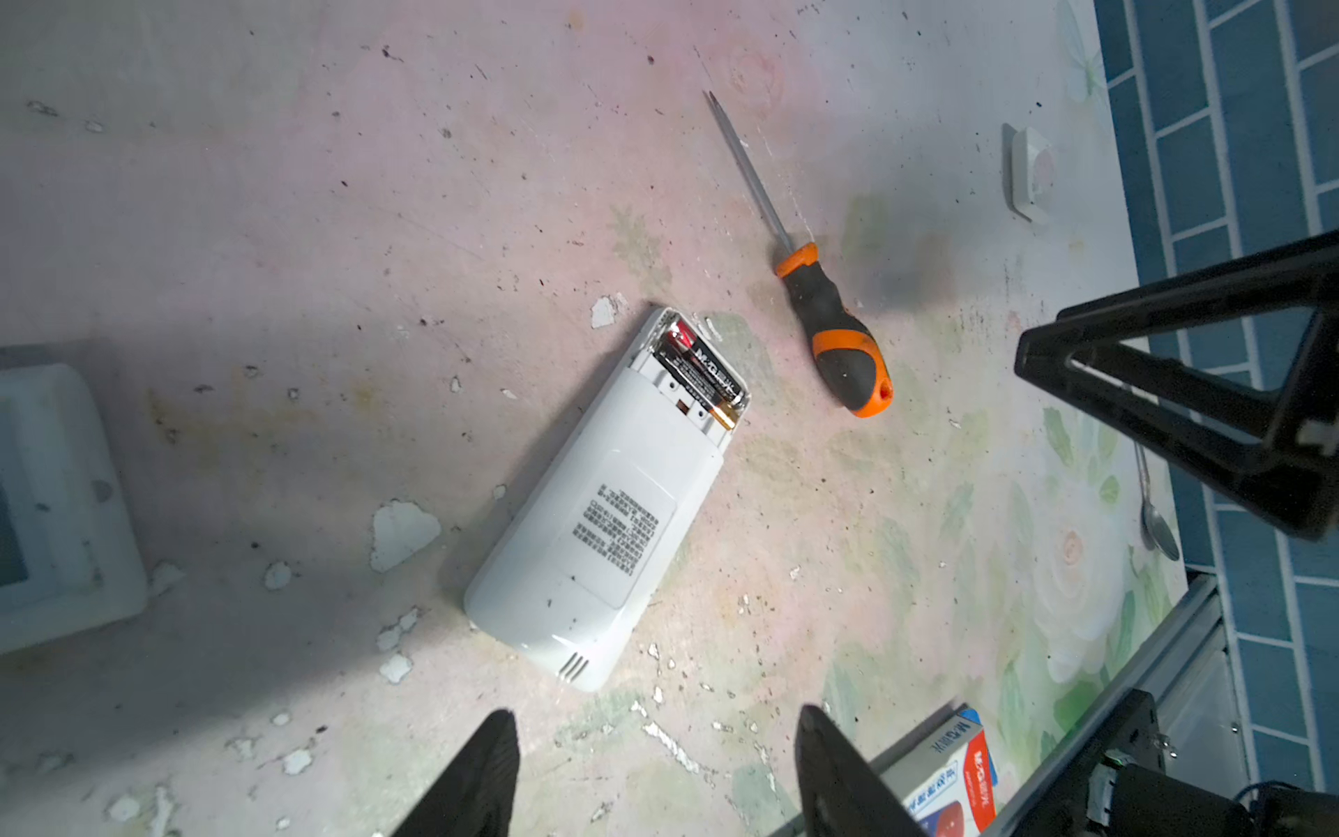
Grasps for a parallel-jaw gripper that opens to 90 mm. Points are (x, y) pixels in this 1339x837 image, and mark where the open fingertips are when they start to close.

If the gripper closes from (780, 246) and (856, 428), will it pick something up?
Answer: Yes

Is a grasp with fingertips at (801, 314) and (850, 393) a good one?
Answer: No

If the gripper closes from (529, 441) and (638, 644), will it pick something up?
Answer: Yes

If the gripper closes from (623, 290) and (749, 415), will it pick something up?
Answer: No

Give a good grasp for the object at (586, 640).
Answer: [[540, 419], [690, 541]]

